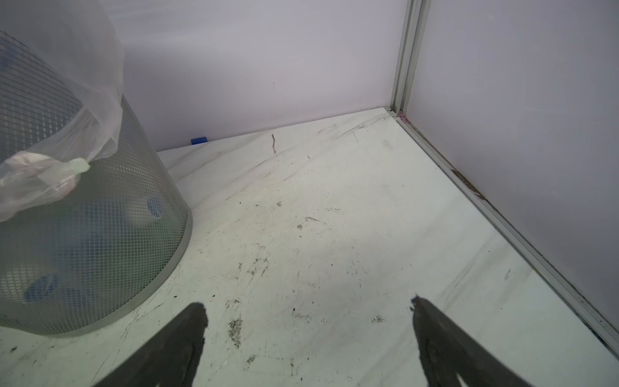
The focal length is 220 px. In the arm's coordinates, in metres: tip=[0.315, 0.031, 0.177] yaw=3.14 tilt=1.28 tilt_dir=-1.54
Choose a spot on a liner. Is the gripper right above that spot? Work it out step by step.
Liner: pixel (100, 84)
Going straight down, the gripper lands at: (324, 376)
Gap right in the picture ≈ -0.154 m
Gap up in the picture ≈ 0.144 m
Picture right, in the arm's axes = (cos(yaw), sin(yaw)) = (cos(3.14), sin(3.14)) = (-1.000, 0.002)
Picture up, in the arm's axes = (-sin(yaw), cos(yaw)) = (-0.002, -1.000)
Move = gap right * picture right + gap up * picture up = -0.154 * (-1.000, 0.002) + 0.144 * (-0.002, -1.000) = (0.154, -0.144) m
Target = tip + move = (0.315, 0.031) + (0.154, -0.144) = (0.469, -0.113) m
Distance to move = sqrt(0.154^2 + (-0.144)^2) = 0.211 m
Lined up (within 0.02 m)? 0.211 >= 0.02, so no
